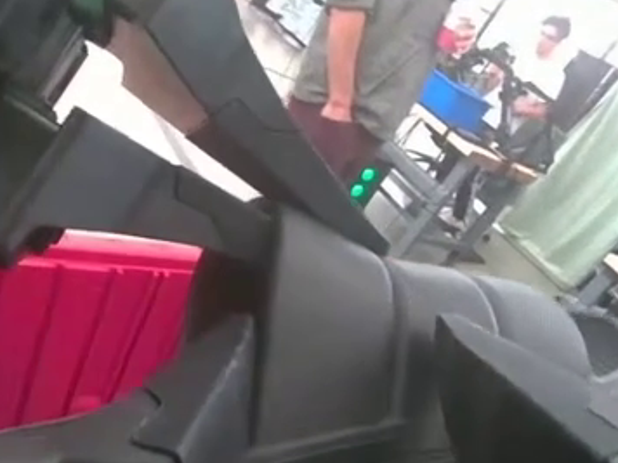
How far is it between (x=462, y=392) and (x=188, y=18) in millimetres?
79

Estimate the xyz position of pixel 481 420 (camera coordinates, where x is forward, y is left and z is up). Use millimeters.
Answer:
(82, -25, -28)

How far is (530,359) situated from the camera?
0.09 m

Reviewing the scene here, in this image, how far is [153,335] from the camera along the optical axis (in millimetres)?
391

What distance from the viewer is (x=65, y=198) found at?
0.312 ft

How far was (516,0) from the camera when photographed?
12.654 ft

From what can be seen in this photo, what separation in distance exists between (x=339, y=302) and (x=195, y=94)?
0.05 m

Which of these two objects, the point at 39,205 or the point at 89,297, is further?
the point at 89,297

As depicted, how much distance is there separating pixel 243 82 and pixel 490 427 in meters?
0.07

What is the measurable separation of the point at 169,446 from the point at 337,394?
51mm

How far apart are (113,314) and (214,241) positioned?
0.28 m

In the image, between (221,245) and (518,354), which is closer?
(518,354)

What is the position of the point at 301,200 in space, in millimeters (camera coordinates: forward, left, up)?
(118, 2, 6)

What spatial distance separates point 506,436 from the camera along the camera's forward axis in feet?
0.25

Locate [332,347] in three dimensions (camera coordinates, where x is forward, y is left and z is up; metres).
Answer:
(0.106, -0.004, -0.022)

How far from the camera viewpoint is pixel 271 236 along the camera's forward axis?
0.11 m

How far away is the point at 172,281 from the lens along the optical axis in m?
0.37

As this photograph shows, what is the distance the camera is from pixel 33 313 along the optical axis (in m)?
0.33

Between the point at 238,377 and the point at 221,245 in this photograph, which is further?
the point at 221,245

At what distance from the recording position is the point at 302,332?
0.342 ft

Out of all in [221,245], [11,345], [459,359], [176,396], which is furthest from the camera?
[11,345]

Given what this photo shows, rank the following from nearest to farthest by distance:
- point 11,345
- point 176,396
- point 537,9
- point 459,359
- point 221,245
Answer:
point 176,396 → point 459,359 → point 221,245 → point 11,345 → point 537,9

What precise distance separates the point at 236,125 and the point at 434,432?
0.07m
